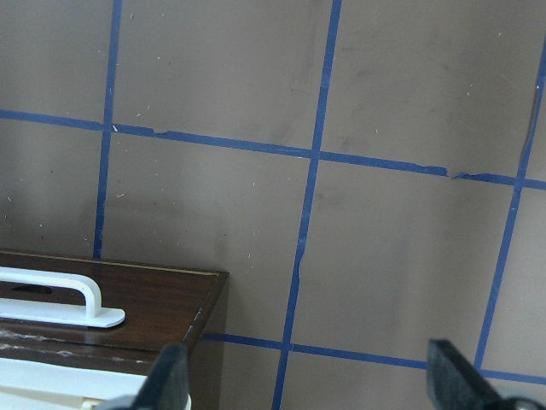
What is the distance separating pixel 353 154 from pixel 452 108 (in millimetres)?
121

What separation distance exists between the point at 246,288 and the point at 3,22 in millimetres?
413

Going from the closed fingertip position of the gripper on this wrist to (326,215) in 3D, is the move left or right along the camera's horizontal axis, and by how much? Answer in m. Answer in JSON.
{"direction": "right", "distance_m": 0.049}

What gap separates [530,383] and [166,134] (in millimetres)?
538

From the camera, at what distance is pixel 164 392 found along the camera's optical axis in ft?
0.38

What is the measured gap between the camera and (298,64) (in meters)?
0.44

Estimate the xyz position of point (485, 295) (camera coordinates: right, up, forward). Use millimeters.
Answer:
(253, -107, 474)

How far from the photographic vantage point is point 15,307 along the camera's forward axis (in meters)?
0.33

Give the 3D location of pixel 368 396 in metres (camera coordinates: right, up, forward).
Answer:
(0.119, -0.239, 0.497)

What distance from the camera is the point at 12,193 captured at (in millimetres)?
473

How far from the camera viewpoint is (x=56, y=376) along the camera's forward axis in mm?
268

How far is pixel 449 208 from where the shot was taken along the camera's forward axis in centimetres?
46.1

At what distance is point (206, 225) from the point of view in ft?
1.55

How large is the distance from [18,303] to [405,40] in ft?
1.50

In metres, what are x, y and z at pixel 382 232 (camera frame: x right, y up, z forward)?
(0.128, -0.031, 0.467)

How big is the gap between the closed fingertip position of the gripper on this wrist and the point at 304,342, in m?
0.35

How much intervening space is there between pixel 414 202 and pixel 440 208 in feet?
0.10

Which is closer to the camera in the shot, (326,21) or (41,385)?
(41,385)

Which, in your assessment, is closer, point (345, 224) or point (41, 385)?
point (41, 385)

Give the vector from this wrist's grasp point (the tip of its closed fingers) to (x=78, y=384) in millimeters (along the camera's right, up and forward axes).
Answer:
(-144, -62, 106)

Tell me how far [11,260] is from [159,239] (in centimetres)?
16.5

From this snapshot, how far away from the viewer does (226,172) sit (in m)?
0.46

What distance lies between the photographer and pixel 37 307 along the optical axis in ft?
1.08

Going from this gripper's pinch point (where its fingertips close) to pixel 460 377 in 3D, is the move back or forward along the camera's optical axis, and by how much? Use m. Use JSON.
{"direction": "back", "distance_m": 0.043}
